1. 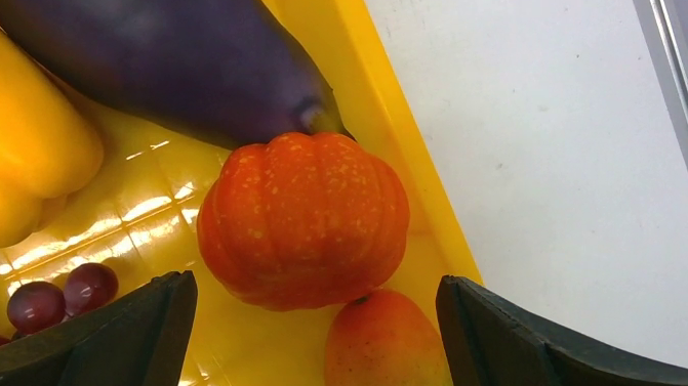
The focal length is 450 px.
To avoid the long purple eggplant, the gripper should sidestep right.
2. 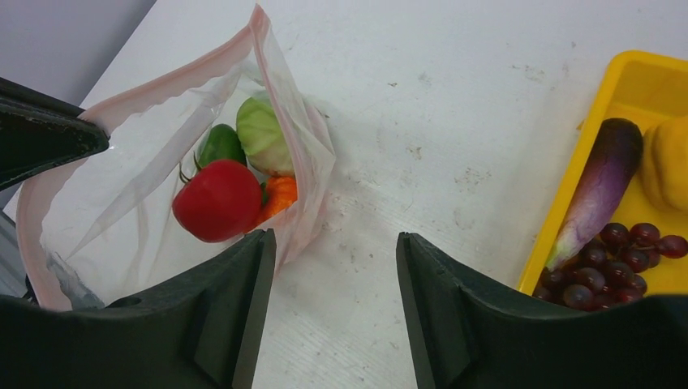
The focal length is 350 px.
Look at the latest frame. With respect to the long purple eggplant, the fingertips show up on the left side of the frame.
